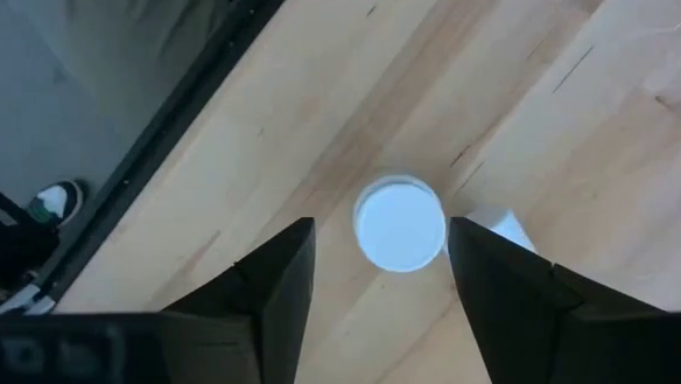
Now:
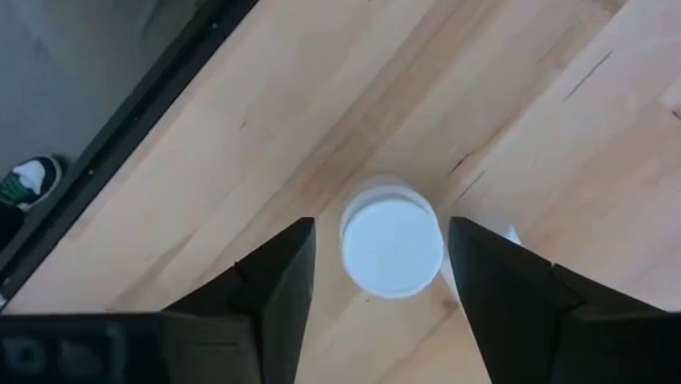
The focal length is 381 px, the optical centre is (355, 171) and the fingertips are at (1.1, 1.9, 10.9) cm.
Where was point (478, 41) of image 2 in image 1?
[469, 45]
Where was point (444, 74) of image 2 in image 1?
[440, 75]
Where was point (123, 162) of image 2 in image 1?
[155, 170]
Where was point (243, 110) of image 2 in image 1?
[258, 119]
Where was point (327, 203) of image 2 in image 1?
[338, 200]
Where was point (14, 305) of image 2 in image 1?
[61, 306]
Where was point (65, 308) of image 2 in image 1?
[107, 307]
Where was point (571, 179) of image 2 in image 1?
[565, 164]
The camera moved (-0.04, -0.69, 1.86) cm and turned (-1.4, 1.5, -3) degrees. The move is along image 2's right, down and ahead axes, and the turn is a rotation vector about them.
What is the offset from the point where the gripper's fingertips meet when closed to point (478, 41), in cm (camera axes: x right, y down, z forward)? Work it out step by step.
Same point in image 1: (469, 45)
Lens distortion: small
Without the rotation = (469, 45) rotated by (1.4, -1.5, 3) degrees = (466, 42)
Parallax in x = 466 - 478 = -12 px
Pixels from centre = 466 - 355 = 111 px
Depth = (focal length × move right - pixels from centre × move ahead) / parallax = (381 × (-0.04) - 111 × 1.86) / (-12) = (-15.24 - 206.46) / (-12) = -221.7 / (-12) = 18.5 cm
Right of the camera = (x - centre x) × depth / focal length = (478 - 355) × 18.5 / 381 = 6.0 cm
Down from the camera = (y - centre y) × depth / focal length = (41 - 171) × 18.5 / 381 = -6.3 cm
Offset = (right, down, depth) - fingertips = (6.0, -6.3, 18.5) - (1.1, 1.9, 10.9) = (4.9, -8.2, 7.6) cm
Between the fingers? no
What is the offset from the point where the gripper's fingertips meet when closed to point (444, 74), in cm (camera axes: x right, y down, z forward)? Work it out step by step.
Same point in image 1: (440, 75)
Lens distortion: small
Without the rotation = (440, 75) rotated by (1.4, -1.5, 3) degrees = (435, 70)
Parallax in x = 435 - 444 = -9 px, too small to triangulate
Depth by eye ≈ 19.2 cm
Right of the camera = (x - centre x) × depth / focal length = (444 - 355) × 19.2 / 381 = 4.5 cm
Down from the camera = (y - centre y) × depth / focal length = (74 - 171) × 19.2 / 381 = -4.9 cm
Offset = (right, down, depth) - fingertips = (4.5, -4.9, 19.2) - (1.1, 1.9, 10.9) = (3.4, -6.8, 8.3) cm
Between the fingers? no
